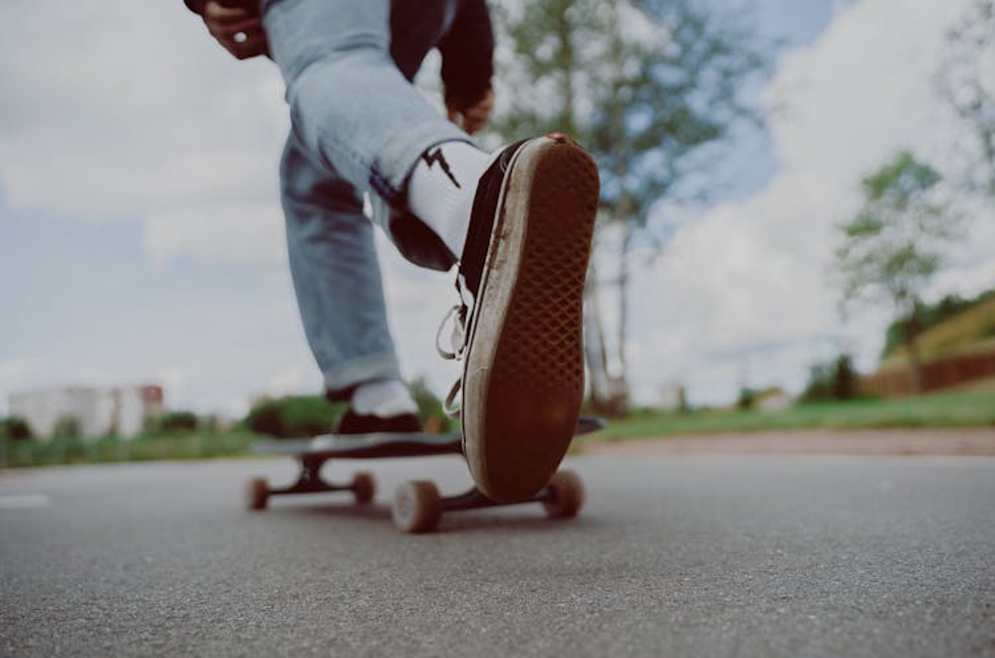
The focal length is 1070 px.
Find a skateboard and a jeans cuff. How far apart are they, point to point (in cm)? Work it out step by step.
Skateboard: at (414, 492), depth ~ 121.0 cm
Jeans cuff: at (407, 157), depth ~ 93.9 cm
Offset across the image ~ 33.7 cm
Depth offset = 121.0 - 93.9 = 27.1 cm
Straight-line distance = sqrt(offset across the image**2 + depth offset**2) = sqrt(33.7**2 + 27.1**2) = 43.2 cm
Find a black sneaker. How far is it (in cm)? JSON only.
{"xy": [524, 312], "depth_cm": 85.8}
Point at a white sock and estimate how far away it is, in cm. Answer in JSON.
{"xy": [447, 190], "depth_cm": 91.8}
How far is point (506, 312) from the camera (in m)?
0.857
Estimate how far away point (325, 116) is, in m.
0.988
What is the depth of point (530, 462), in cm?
87.9
